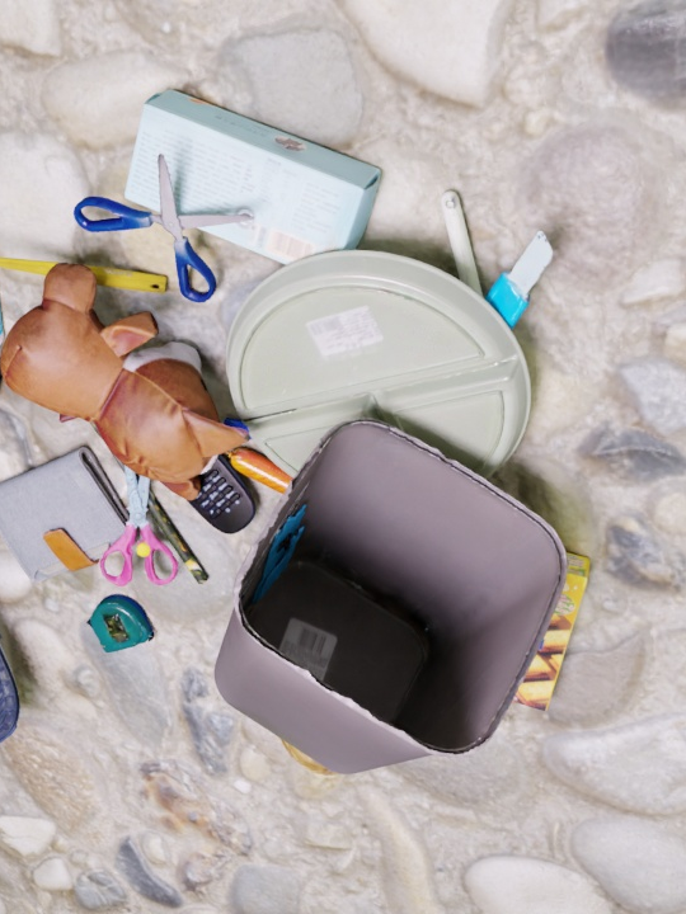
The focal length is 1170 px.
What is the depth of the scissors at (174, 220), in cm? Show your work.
Opposite edges: (82, 199), (217, 288)
Physical size across the view ≈ 11.8 cm
Apparent size = √((217 − 82)² + (288 − 199)²) = 162 px
Depth = focal length × physical size / apparent size = 1170 × 11.8 / 162 = 85.2 cm
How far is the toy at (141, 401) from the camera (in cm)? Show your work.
Opposite edges: (27, 311), (234, 448)
Physical size across the view ≈ 19.5 cm
Apparent size = √((234 − 27)² + (448 − 311)²) = 248 px
Depth = focal length × physical size / apparent size = 1170 × 19.5 / 248 = 92.0 cm
